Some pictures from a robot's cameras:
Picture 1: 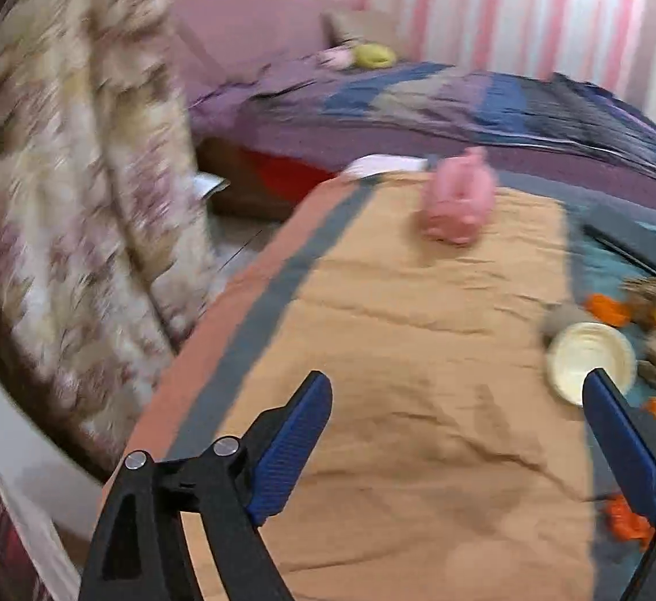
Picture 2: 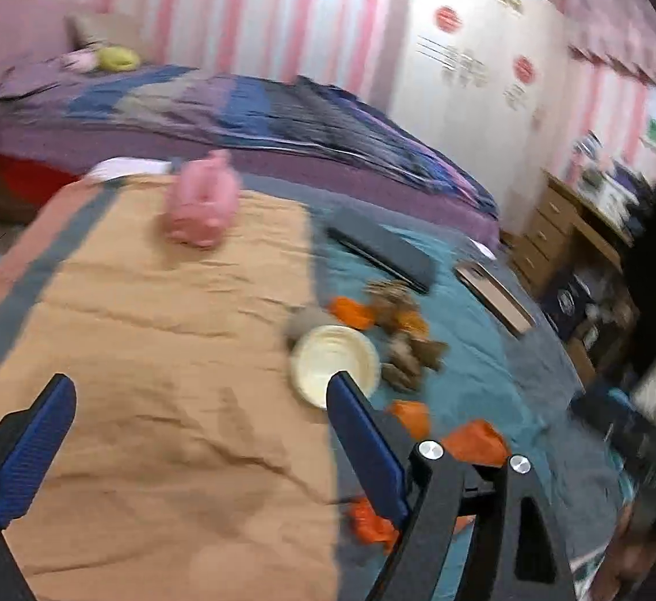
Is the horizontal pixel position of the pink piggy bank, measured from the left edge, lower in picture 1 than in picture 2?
No
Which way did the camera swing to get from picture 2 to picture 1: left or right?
Left
